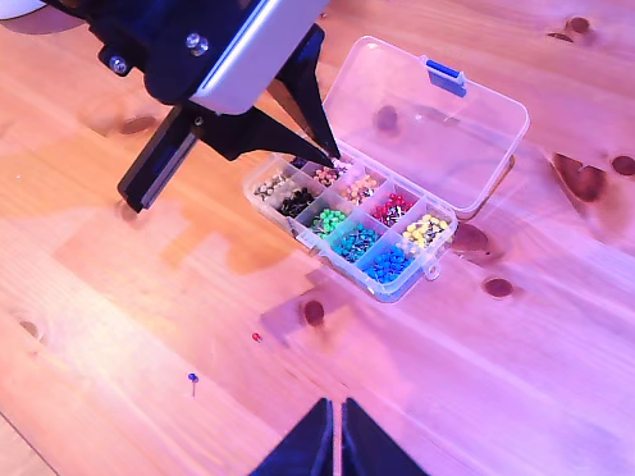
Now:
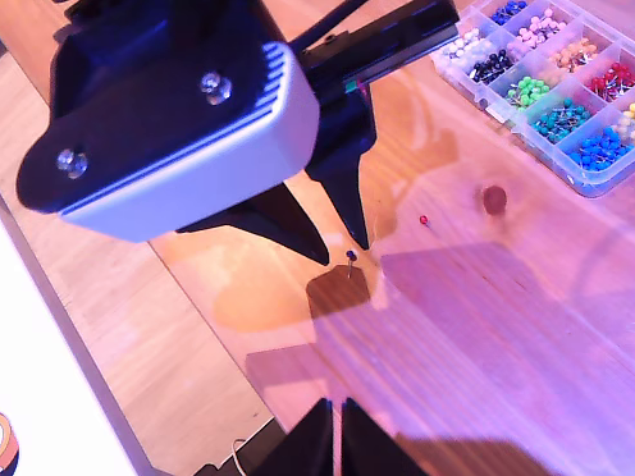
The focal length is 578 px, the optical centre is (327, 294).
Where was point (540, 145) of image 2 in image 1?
[343, 264]
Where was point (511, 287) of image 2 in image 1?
[336, 387]
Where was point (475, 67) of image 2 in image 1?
[284, 202]
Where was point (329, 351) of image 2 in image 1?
[179, 474]
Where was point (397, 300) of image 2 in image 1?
[240, 413]
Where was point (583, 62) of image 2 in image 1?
[368, 194]
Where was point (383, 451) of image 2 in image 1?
on the gripper
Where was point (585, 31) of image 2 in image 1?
[366, 170]
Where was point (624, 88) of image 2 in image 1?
[401, 213]
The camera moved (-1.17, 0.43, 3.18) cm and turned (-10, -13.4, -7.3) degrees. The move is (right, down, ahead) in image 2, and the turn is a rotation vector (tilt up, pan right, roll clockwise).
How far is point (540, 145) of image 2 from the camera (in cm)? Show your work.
Same point in image 1: (343, 264)
Lens distortion: small
Corrected for the turn = (343, 264) rotated by (10, 13.4, 7.3) degrees = (495, 169)
Shift in x = 495 - 540 = -45 px
Pixels from centre = 495 - 327 = 168 px
Depth = (focal length * move right - pixels from centre * move ahead) / shift = (578 * (-1.17) - 168 * 3.18) / (-45) = (-676.26 - 534.24) / (-45) = -1210.5 / (-45) = 26.9 cm
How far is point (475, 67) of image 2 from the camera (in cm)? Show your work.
Same point in image 1: (284, 202)
Lens distortion: small
Corrected for the turn = (284, 202) rotated by (10, 13.4, 7.3) degrees = (441, 96)
Shift in x = 441 - 475 = -34 px
Pixels from centre = 441 - 327 = 114 px
Depth = (focal length * move right - pixels from centre * move ahead) / shift = (578 * (-1.17) - 114 * 3.18) / (-34) = (-676.26 - 362.52) / (-34) = -1038.78 / (-34) = 30.6 cm
